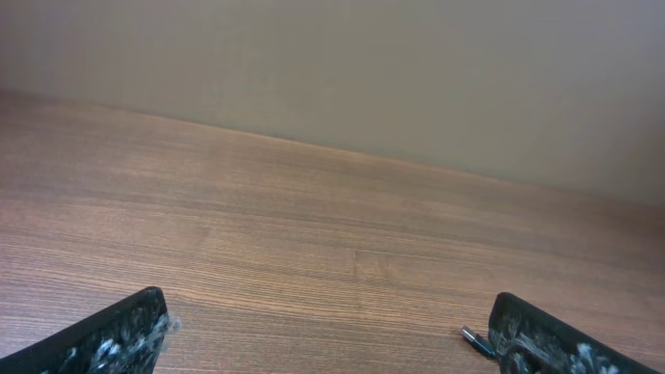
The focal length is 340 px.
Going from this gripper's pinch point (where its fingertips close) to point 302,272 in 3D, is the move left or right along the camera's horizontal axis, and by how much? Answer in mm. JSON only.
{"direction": "left", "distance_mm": 30}

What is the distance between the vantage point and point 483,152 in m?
0.660

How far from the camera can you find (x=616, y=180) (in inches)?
27.44

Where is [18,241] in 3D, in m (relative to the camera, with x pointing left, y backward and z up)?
(0.283, -0.300, -0.048)

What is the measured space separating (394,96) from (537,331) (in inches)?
22.26

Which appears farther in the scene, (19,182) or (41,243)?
(19,182)

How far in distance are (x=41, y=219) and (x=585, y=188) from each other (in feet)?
2.969

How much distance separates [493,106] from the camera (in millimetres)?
615

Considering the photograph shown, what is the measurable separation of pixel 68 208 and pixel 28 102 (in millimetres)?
318

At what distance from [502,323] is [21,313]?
0.322 meters

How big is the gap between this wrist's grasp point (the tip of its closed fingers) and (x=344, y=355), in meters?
0.204

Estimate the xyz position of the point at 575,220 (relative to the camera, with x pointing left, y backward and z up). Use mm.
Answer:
(-422, -582, -58)

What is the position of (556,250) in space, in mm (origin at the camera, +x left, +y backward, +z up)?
(-321, -480, -91)

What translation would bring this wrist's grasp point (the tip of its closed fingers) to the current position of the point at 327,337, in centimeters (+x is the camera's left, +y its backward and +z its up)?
(0.4, -18.8, -9.3)

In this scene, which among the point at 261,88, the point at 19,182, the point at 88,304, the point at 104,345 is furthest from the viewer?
the point at 261,88

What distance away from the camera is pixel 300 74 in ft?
1.899

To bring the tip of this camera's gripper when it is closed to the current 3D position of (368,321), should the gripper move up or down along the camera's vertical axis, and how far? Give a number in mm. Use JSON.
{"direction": "down", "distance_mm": 88}

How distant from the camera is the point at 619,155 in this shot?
0.669 metres

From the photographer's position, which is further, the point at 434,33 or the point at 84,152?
the point at 434,33

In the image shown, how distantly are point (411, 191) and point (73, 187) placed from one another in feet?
1.490

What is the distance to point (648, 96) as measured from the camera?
0.610 metres

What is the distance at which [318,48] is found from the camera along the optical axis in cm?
55.8

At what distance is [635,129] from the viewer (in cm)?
64.2

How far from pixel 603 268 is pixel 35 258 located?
66.2 cm

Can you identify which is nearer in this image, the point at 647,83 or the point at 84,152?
the point at 84,152

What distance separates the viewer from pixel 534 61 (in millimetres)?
576

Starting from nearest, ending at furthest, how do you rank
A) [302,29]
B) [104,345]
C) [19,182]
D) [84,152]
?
[104,345]
[19,182]
[84,152]
[302,29]
